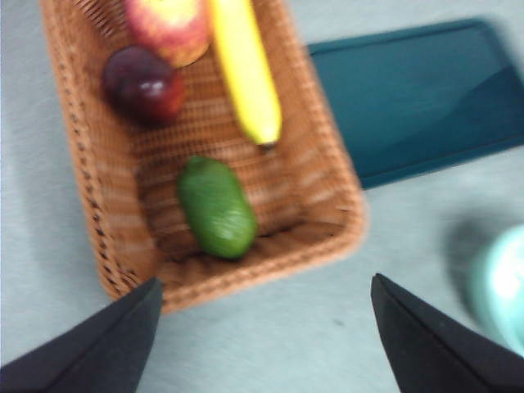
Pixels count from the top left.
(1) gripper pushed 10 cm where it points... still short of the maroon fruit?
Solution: Yes
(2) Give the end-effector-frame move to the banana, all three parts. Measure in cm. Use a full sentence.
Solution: Seen from the gripper's frame, the fingertips reach the banana by moving 2.0 cm left, 5.8 cm up and 21.9 cm forward.
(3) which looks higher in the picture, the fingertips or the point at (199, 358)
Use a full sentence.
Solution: In the picture, the fingertips appear higher than the point at (199, 358).
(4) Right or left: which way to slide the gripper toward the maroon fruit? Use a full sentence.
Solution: To grasp the maroon fruit, the jaws have to slide left.
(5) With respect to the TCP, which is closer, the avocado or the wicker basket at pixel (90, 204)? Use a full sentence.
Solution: Weighing the avocado against the wicker basket, the one closer to the hand is the avocado.
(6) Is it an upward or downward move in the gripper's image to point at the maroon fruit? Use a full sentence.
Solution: Judging by the wrist camera, the tool tip reaches alignment with the maroon fruit by moving up.
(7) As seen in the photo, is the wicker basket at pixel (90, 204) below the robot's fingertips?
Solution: No.
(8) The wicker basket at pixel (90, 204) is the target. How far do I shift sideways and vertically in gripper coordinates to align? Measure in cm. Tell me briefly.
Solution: Shift 12.2 cm left and 2.3 cm down.
